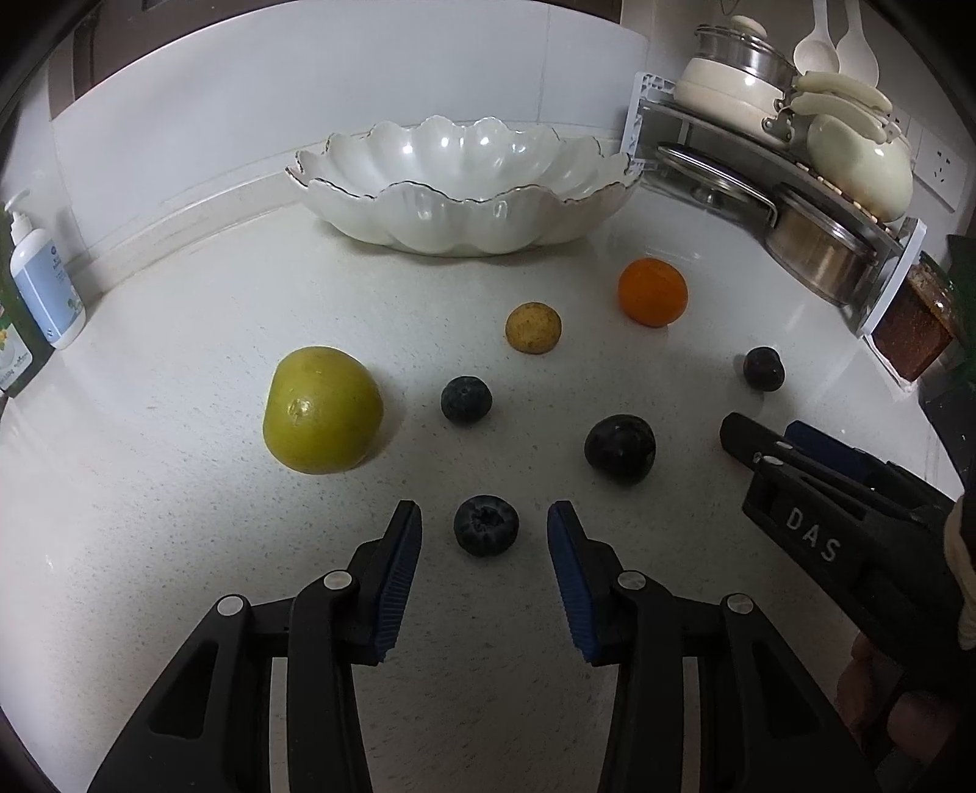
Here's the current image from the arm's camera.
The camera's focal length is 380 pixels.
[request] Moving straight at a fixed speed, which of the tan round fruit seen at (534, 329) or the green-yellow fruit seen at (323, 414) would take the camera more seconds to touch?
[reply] the tan round fruit
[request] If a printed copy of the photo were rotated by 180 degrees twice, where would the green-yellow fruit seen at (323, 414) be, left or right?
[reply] left
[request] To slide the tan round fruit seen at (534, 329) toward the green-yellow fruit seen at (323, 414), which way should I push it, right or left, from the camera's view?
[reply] left
